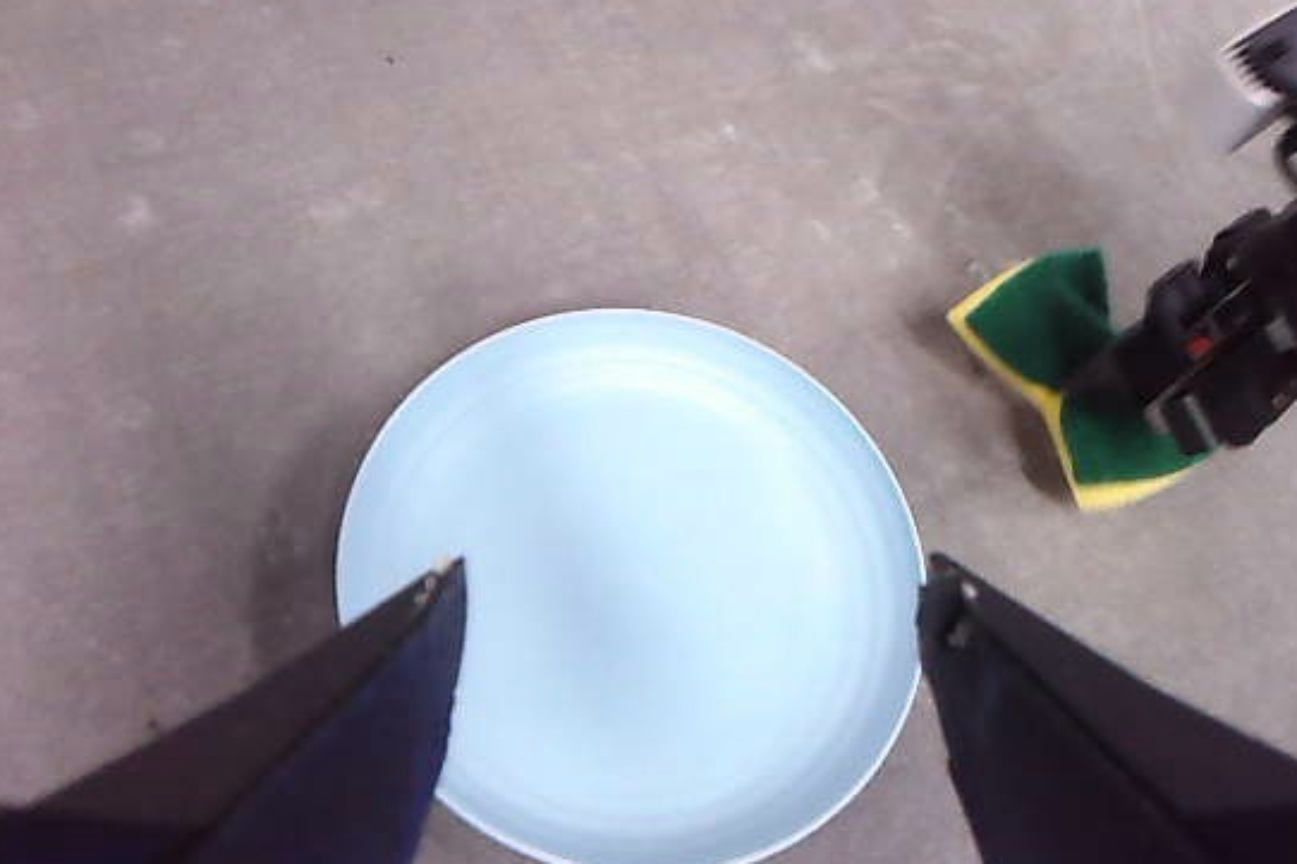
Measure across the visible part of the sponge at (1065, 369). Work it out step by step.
Actual size ≈ 10.6 cm
Edge pixels: (1014, 267), (1131, 500)
Size in pixels = sqrt((1131 - 1014)^2 + (500 - 267)^2) = 261 px
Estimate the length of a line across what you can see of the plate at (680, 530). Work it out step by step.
Actual size ≈ 19.9 cm
Edge pixels: (498, 335), (785, 846)
Size in pixels = sqrt((785 - 498)^2 + (846 - 335)^2) = 586 px
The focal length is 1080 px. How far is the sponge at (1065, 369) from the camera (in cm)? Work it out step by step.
Distance = focal length * actual size / size in pixels = 1080 * 10.6 / 261 = 43.9 cm
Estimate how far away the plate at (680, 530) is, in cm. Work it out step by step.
Distance = focal length * actual size / size in pixels = 1080 * 19.9 / 586 = 36.7 cm
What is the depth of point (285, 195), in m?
0.446
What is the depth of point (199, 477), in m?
0.378
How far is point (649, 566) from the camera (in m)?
0.390
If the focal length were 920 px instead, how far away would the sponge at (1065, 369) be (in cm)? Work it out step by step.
Distance = focal length * actual size / size in pixels = 920 * 10.6 / 261 = 37.4 cm
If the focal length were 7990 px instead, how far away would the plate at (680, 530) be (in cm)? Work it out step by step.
Distance = focal length * actual size / size in pixels = 7990 * 19.9 / 586 = 271.3 cm
